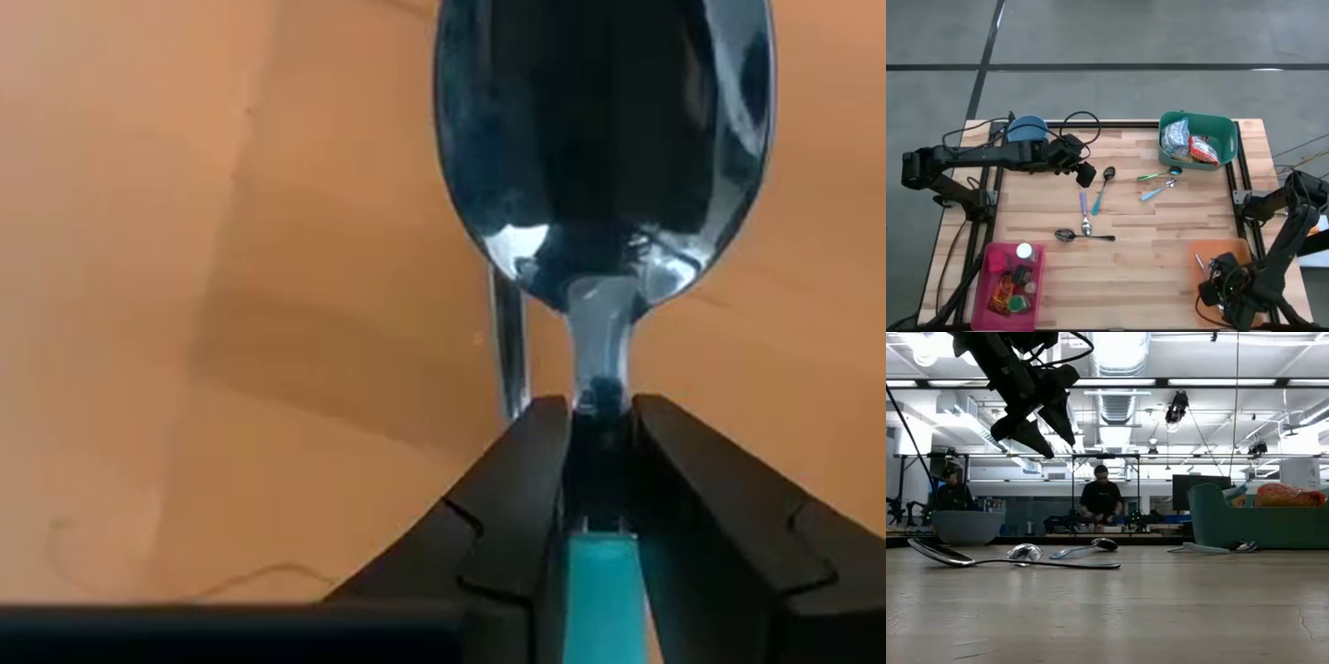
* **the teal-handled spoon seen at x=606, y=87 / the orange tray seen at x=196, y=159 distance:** 10.0 cm
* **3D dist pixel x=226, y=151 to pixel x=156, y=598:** 10.0 cm
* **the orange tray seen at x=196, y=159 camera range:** 16.3 cm
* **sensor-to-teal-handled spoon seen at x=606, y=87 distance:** 8.9 cm
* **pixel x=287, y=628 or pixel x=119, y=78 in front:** Pixel x=287, y=628
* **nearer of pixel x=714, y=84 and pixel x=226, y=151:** Pixel x=714, y=84
